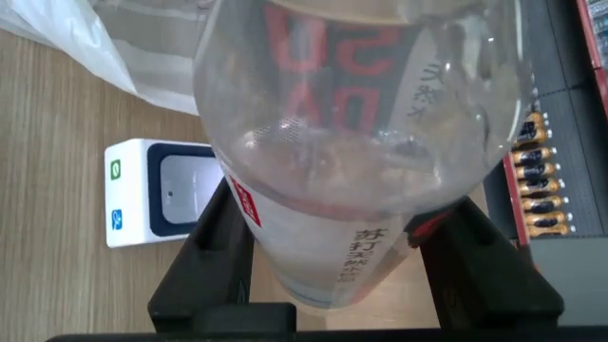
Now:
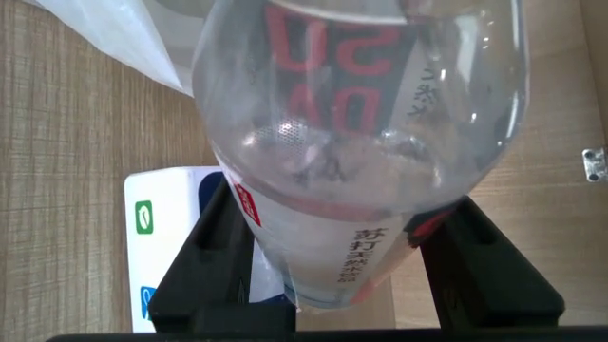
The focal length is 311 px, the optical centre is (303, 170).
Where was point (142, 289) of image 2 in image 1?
[113, 212]
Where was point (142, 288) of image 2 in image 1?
[113, 211]
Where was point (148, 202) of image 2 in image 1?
[118, 160]
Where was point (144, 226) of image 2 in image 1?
[115, 175]
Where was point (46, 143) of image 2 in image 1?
[59, 127]
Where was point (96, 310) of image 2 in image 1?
[85, 225]
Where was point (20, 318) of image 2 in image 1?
[42, 222]
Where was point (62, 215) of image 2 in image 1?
[67, 168]
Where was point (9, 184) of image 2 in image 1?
[38, 148]
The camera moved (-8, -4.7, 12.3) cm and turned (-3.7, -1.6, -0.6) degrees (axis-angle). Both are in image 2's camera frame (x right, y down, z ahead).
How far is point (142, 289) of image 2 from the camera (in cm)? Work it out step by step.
Match in image 1: (113, 212)
Lens distortion: small
Corrected for the turn = (113, 212) rotated by (3.7, 1.6, 0.6) degrees = (126, 189)
Shift in y = 189 − 289 = -100 px
Pixels from centre = 189 − 170 = 19 px
Depth = (focal length × move down − pixels from centre × move ahead) / shift = (311 × (-4.7) − 19 × 12.3) / (-100) = (-1461.7 − 233.7) / (-100) = -1695.4 / (-100) = 17.0 cm
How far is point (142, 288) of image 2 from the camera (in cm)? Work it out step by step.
Match in image 1: (113, 211)
Lens distortion: small
Corrected for the turn = (113, 211) rotated by (3.7, 1.6, 0.6) degrees = (126, 188)
Shift in y = 188 − 288 = -100 px
Pixels from centre = 188 − 170 = 18 px
Depth = (focal length × move down − pixels from centre × move ahead) / shift = (311 × (-4.7) − 18 × 12.3) / (-100) = (-1461.7 − 221.4) / (-100) = -1683.1 / (-100) = 16.8 cm
